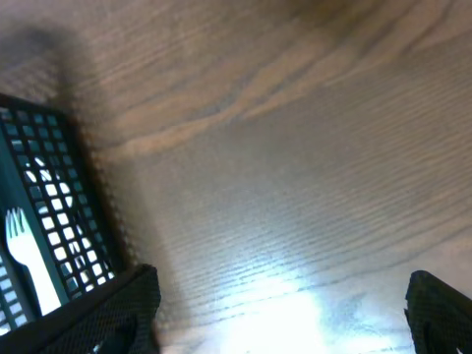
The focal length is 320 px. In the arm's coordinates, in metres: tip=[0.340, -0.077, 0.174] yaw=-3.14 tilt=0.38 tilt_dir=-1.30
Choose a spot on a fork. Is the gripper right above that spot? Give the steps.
Fork: pixel (20, 237)
Where the gripper would land: (304, 202)
Error right in the image ~ -0.266 m
Error up in the image ~ -0.037 m
Image right, in the arm's axes = (cos(yaw), sin(yaw)) = (cos(-3.14), sin(-3.14)) = (-1.000, -0.002)
Image up, in the arm's axes = (-sin(yaw), cos(yaw)) = (0.002, -1.000)
Move = error right * image right + error up * image up = -0.266 * (-1.000, -0.002) + (-0.037) * (0.002, -1.000) = (0.266, 0.038) m
New position = tip + move = (0.340, -0.077) + (0.266, 0.038) = (0.606, -0.039) m
Length of the move = sqrt(0.266**2 + 0.038**2) = 0.269 m
Lined up (within 0.02 m)? 0.269 >= 0.02, so no
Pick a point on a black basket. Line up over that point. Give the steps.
Black basket: pixel (29, 173)
Where the gripper would land: (304, 202)
Error right in the image ~ -0.202 m
Error up in the image ~ 0.027 m
Image right, in the arm's axes = (cos(yaw), sin(yaw)) = (cos(-3.14), sin(-3.14)) = (-1.000, -0.002)
Image up, in the arm's axes = (-sin(yaw), cos(yaw)) = (0.002, -1.000)
Move = error right * image right + error up * image up = -0.202 * (-1.000, -0.002) + 0.027 * (0.002, -1.000) = (0.202, -0.027) m
New position = tip + move = (0.340, -0.077) + (0.202, -0.027) = (0.542, -0.104) m
Length of the move = sqrt(0.202**2 + (-0.027)**2) = 0.204 m
Already lined up (within 0.02 m)? 0.204 >= 0.02, so no
